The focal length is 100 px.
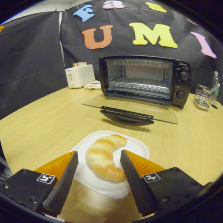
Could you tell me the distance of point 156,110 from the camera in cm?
32.3

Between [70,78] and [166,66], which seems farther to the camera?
[70,78]

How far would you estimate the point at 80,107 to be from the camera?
0.393m

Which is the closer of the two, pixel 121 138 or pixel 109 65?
pixel 121 138

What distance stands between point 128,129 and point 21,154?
1.002ft

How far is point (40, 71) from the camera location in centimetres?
65.6

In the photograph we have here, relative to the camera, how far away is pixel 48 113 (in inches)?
14.76

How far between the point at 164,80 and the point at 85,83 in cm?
55.3

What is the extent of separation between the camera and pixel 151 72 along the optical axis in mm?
513

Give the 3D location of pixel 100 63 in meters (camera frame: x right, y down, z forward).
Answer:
(-0.039, -0.235, 0.379)

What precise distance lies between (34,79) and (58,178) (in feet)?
3.209

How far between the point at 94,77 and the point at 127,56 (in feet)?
1.919

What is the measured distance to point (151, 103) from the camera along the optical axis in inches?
15.01

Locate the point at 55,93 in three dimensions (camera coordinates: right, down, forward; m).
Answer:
(-0.427, -0.160, 0.665)

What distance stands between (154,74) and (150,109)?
0.320 meters

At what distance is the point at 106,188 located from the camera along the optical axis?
0.103 m

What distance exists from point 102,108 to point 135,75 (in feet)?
1.370

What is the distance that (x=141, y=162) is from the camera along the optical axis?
102 millimetres

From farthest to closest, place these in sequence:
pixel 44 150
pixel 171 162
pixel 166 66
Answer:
pixel 166 66 > pixel 44 150 > pixel 171 162

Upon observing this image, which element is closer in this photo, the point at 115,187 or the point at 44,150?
the point at 115,187

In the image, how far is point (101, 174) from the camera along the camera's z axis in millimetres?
112

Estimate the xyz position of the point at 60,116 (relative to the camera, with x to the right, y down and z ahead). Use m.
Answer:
(-0.192, 0.022, 0.340)

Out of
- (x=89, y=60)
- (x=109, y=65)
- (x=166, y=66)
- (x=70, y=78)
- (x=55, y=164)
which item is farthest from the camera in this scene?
(x=89, y=60)
